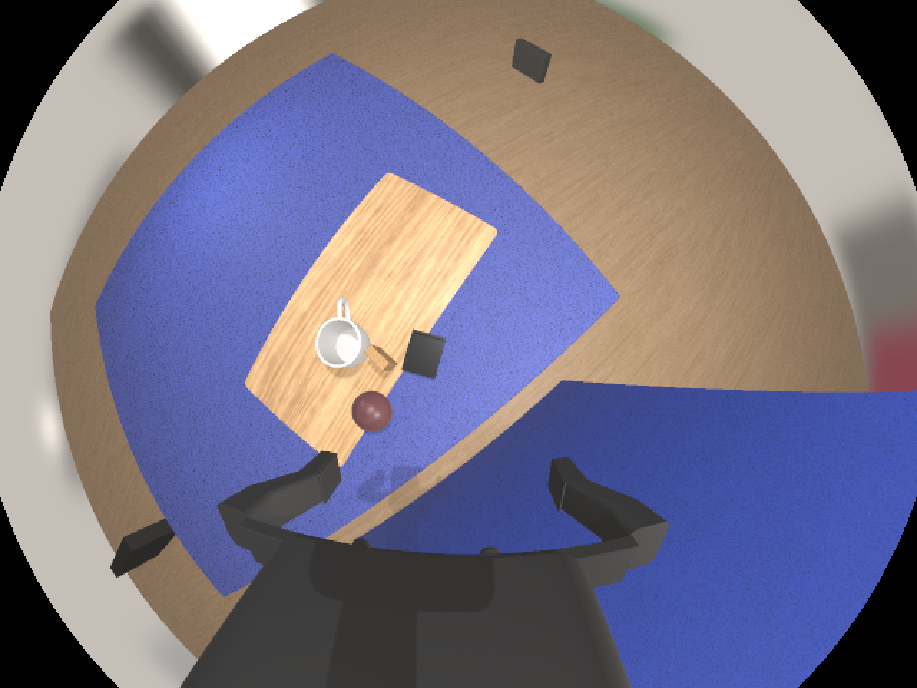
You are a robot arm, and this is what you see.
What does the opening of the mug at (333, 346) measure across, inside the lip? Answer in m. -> 0.070 m
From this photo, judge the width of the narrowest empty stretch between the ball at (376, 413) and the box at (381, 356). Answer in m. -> 0.038 m
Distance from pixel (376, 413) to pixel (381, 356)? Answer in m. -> 0.088 m
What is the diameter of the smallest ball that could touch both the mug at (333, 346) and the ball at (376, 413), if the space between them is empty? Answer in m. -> 0.046 m
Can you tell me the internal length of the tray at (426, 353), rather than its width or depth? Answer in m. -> 0.064 m
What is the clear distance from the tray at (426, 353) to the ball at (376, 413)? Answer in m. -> 0.052 m
